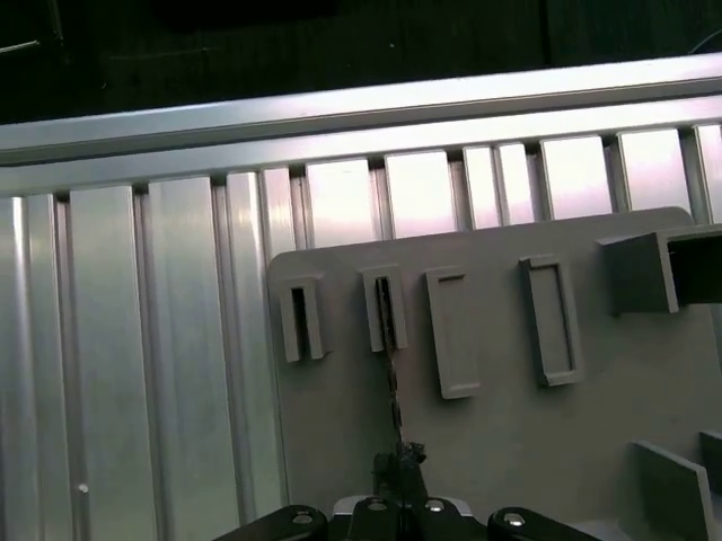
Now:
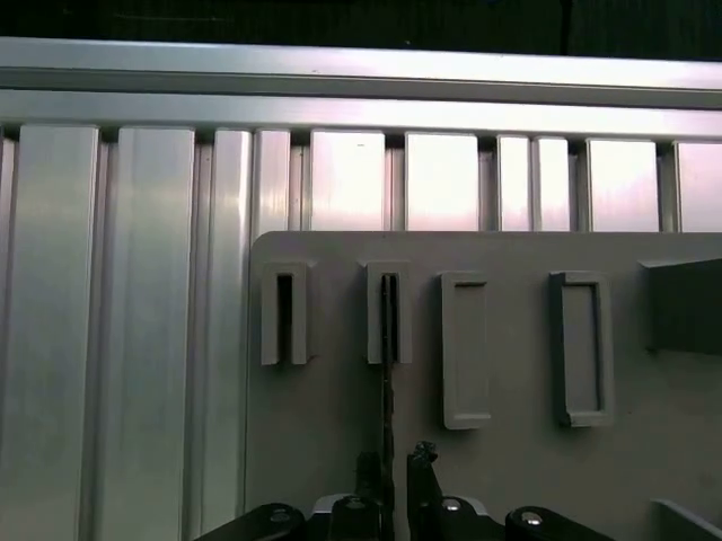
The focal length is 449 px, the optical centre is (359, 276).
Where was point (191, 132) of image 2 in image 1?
[206, 178]
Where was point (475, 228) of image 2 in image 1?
[453, 228]
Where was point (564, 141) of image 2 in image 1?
[521, 145]
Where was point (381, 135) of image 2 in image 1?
[364, 160]
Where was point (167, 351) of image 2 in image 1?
[208, 360]
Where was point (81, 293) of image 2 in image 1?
[134, 321]
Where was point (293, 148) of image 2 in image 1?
[292, 180]
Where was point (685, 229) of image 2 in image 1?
[633, 207]
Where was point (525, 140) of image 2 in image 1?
[487, 148]
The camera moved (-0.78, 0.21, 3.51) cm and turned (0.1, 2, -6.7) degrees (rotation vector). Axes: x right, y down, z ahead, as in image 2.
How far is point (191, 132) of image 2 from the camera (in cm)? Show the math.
In image 1: (206, 178)
Lens distortion: small
With the camera's turn undone = (206, 178) rotated by (-0.1, -2, 6.7) degrees = (201, 159)
Disparity in y = 159 - 132 = 27 px
Pixels from centre = 159 - 276 = -117 px
Depth = (focal length * move down - pixels from centre * move ahead) / disparity = (449 * 0.21 - (-117) * 3.51) / 27 = (94.29 - (-410.67)) / 27 = 504.96 / 27 = 18.7 cm
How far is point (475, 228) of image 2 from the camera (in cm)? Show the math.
In image 1: (453, 228)
Lens distortion: small
With the camera's turn undone = (453, 228) rotated by (-0.1, -2, 6.7) degrees = (442, 239)
Disparity in x = 442 - 475 = -33 px
Pixels from centre = 442 - 359 = 83 px
Depth = (focal length * move right - pixels from centre * move ahead) / disparity = (449 * (-0.78) - 83 * 3.51) / (-33) = (-350.22 - 291.33) / (-33) = -641.55 / (-33) = 19.4 cm
